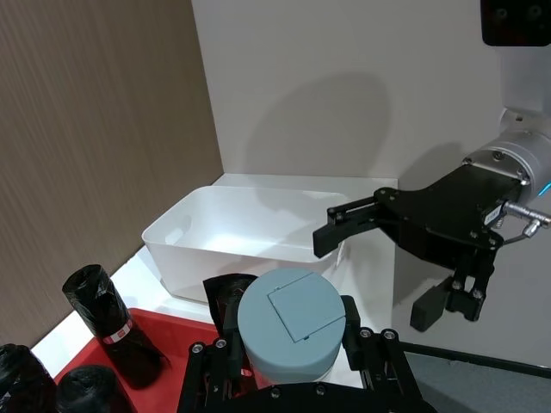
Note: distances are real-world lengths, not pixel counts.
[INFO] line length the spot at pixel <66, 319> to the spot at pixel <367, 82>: 75.6 centimetres
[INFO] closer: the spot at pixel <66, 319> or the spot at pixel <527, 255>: the spot at pixel <66, 319>
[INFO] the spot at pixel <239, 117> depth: 90.9 centimetres
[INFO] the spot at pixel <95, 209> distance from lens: 58.1 centimetres
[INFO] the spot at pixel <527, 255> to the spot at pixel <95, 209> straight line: 104.3 centimetres
